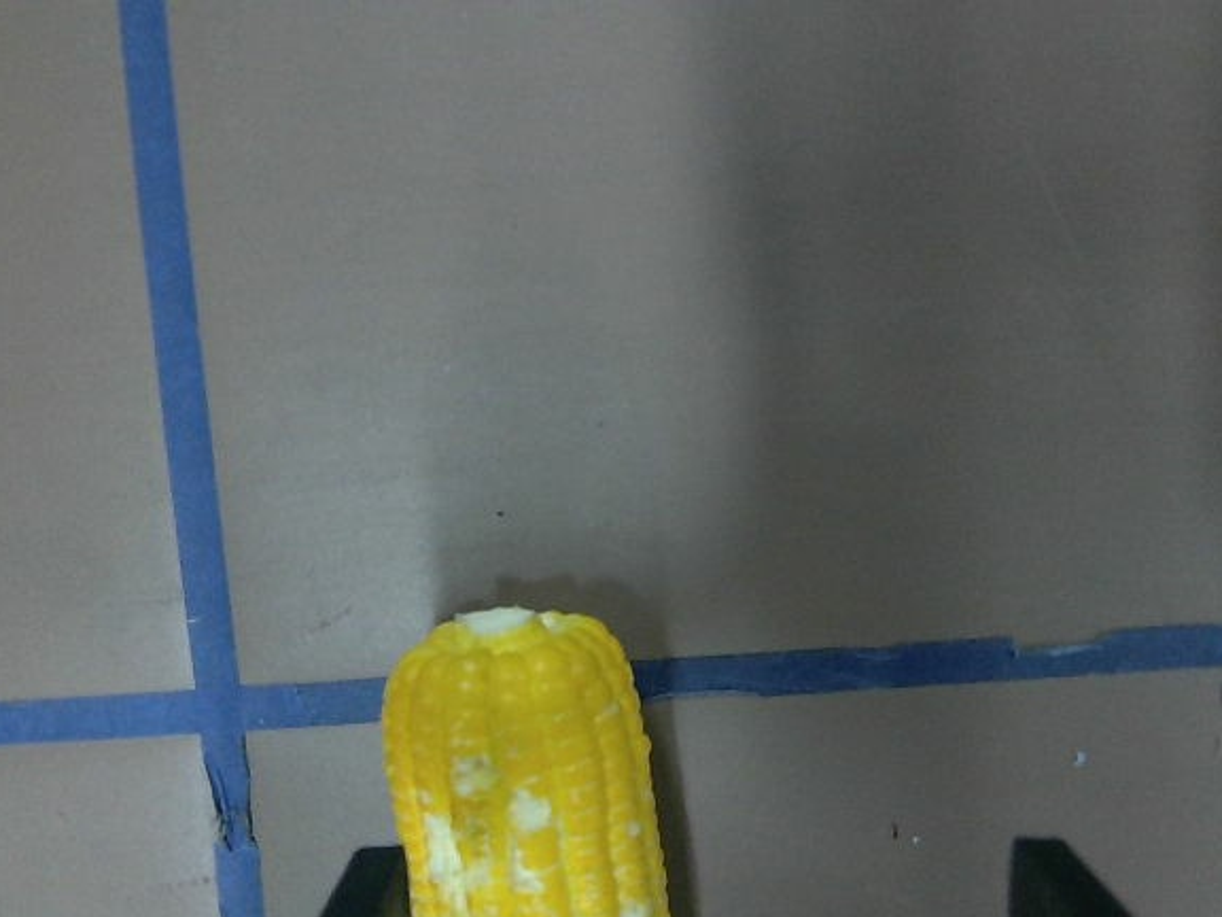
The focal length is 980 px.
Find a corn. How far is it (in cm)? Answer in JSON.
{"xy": [518, 744], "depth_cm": 17.3}
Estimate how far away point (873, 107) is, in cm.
20.8
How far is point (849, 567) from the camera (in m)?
0.22
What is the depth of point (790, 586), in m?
0.22
